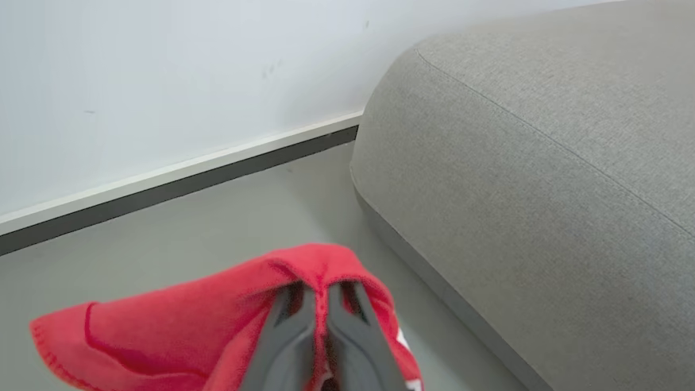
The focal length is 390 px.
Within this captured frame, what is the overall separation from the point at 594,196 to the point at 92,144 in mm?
627

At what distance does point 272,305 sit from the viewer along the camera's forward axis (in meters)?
0.09

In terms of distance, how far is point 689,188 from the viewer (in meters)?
0.35

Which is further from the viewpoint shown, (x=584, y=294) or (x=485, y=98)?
(x=485, y=98)

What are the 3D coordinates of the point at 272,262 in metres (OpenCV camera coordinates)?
(-0.018, 0.016, 0.089)

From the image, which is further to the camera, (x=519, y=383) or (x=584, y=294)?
(x=519, y=383)

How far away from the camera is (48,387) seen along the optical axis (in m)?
0.42

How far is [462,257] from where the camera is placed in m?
0.49

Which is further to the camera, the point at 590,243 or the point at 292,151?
the point at 292,151

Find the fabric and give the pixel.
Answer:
(176, 346)

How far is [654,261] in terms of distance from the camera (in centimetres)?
34.5

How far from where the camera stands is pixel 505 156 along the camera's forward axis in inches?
16.79

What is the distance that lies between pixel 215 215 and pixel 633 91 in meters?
0.60

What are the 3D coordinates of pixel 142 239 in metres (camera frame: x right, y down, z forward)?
(-0.339, 0.072, 0.607)

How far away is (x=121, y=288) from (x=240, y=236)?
0.20 metres

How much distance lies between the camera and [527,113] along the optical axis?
0.43 metres

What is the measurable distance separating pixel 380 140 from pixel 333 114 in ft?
0.97

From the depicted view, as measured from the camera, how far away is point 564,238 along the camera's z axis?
1.278ft
